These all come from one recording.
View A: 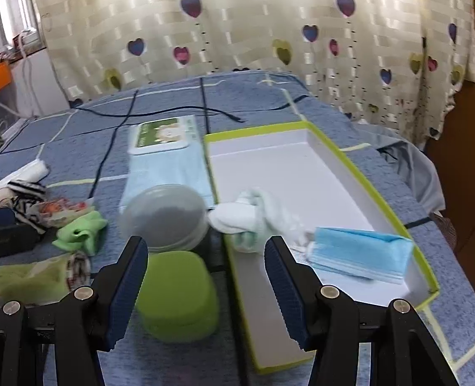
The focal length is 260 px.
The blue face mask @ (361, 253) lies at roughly 17.8 centimeters from the camera.
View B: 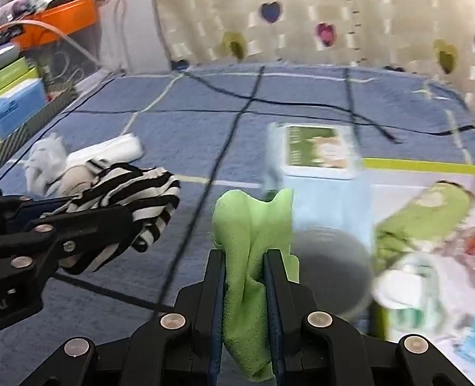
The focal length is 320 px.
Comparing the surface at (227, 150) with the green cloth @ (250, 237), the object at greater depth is the surface at (227, 150).
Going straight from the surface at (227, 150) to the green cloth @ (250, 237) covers 27.3 centimeters.
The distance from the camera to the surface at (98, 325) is 21.9 centimeters.
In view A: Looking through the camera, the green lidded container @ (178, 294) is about 13.9 centimeters away.
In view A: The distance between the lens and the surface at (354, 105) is 75.3 centimeters.
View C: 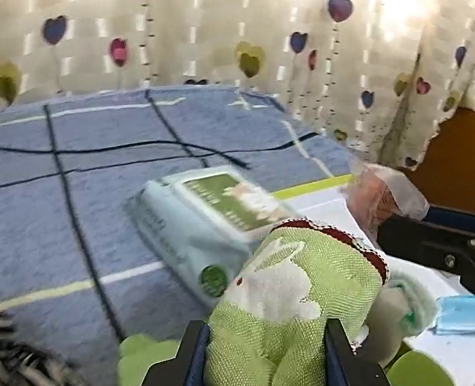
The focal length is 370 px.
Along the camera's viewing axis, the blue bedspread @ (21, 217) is 30.5 centimeters out.
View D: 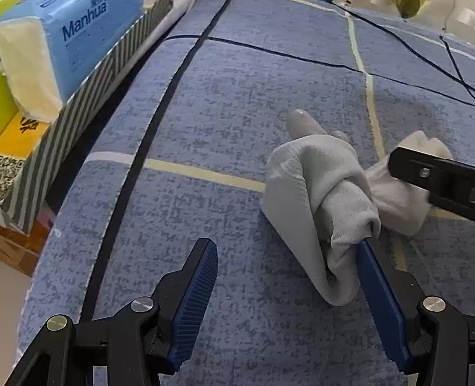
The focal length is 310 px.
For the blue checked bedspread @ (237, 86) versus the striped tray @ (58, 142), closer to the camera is the striped tray.
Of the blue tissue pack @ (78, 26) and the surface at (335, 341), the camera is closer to the surface at (335, 341).
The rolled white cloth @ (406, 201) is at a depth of 15.5 centimeters.
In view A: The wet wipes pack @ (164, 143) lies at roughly 24.8 centimeters from the camera.
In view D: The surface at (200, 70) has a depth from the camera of 23.3 centimeters.
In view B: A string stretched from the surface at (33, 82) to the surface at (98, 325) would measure 49.5 centimeters.
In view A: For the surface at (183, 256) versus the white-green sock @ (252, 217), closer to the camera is the surface at (183, 256).
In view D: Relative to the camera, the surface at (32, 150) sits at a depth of 14.5 centimeters.
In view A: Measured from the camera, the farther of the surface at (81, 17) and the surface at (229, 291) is the surface at (81, 17).
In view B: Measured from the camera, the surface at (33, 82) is 48.2 centimeters away.
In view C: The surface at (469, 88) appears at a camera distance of 88.9 centimeters.
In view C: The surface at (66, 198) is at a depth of 34.2 centimeters.
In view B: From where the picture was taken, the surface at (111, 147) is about 37.2 centimeters away.
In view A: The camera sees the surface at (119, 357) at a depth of 15.3 centimeters.
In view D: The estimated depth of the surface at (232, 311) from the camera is 13.6 centimeters.
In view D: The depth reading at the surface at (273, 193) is 14.3 centimeters.
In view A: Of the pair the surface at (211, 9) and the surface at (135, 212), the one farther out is the surface at (211, 9).
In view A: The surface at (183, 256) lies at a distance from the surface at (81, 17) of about 62.4 centimeters.
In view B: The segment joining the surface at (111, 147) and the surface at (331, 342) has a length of 36.6 centimeters.
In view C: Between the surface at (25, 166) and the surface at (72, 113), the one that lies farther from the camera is the surface at (72, 113).
